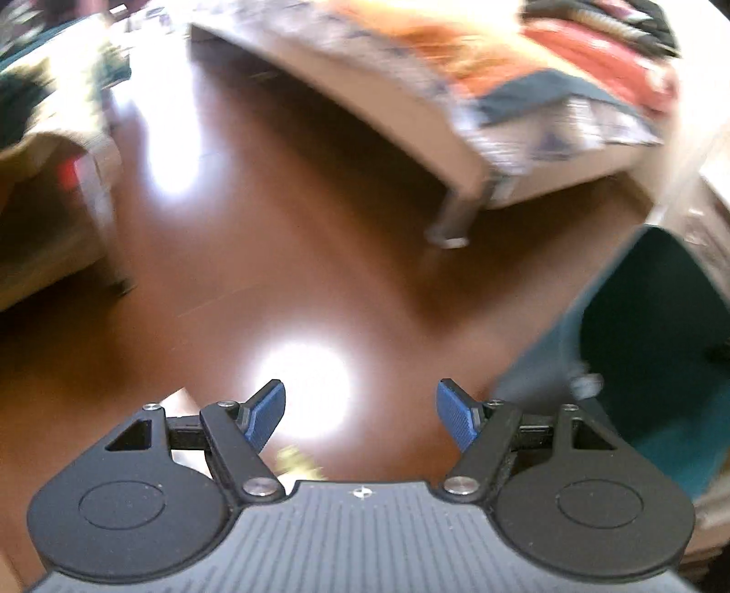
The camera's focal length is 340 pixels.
Q: I want to know how far the metal leg @ (456, 218) is from point (342, 260). (Unit: m) No need to be exact.
A: 0.22
Q: I want to know how far point (462, 52) is from point (472, 69). (Unit: m) No need to be exact.
A: 0.03
Q: I want to know how far point (354, 278) is from point (503, 460). (Unit: m) No need to be exact.
A: 0.46
